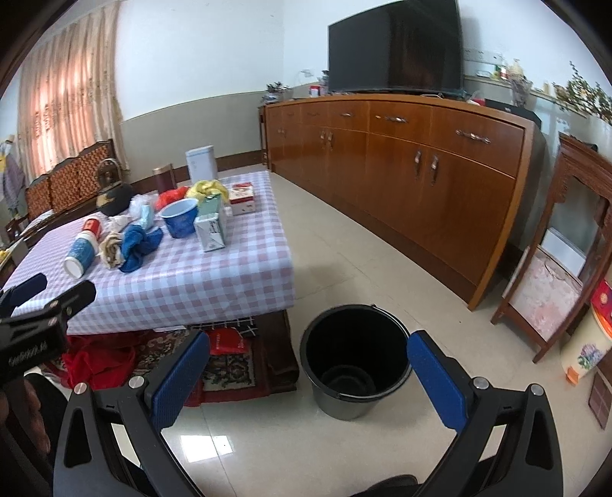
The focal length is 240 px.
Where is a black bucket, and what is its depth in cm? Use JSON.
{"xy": [354, 358], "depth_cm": 62.8}
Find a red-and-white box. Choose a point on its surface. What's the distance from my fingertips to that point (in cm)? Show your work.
Where the fingertips would meet: pixel (310, 327), depth: about 12.9 cm
Red-and-white box: pixel (241, 192), depth: about 47.5 cm
Forward = object depth - fingertip depth = 47.5 - 12.9 = 34.6 cm
Right of the fingertips: about -14.6 cm
Down from the fingertips: about -18.9 cm
Total distance = sqrt(forward^2 + right^2 + down^2) = sqrt(34.6^2 + (-14.6)^2 + (-18.9)^2) = 42.0 cm
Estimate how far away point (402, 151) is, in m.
0.892
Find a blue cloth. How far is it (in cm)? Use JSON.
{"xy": [139, 244], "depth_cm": 33.1}
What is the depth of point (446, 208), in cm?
79.6
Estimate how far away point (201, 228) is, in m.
0.330
